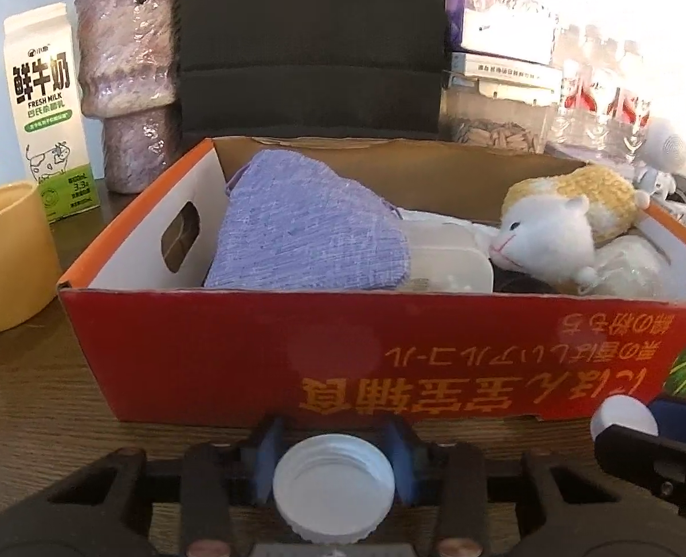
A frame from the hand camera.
From the lens, the surface at (423, 312) is about thirteen centimetres away.
From the lens, the surface at (279, 218) is about twenty centimetres away.
From the lens, the surface at (126, 134) is about forty centimetres away.
From the lens, the surface at (557, 281) is about twenty-two centimetres away.
From the lens, the surface at (531, 386) is about sixteen centimetres away.
From the lens, the surface at (192, 55) is about thirty-six centimetres away.
The segment joining the surface at (557, 281) and the surface at (531, 386) has a length of eight centimetres.
The distance from the surface at (279, 218) to the surface at (379, 362) is nine centimetres.
